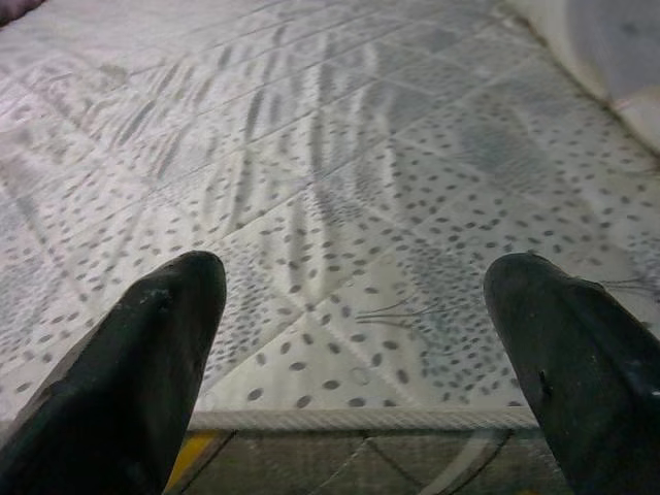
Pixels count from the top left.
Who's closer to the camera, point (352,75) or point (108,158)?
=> Point (108,158)
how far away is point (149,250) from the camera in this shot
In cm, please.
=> Around 32.2 centimetres
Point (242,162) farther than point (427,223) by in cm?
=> Around 8.4 centimetres
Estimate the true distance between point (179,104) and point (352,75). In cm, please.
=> Around 21.2 centimetres
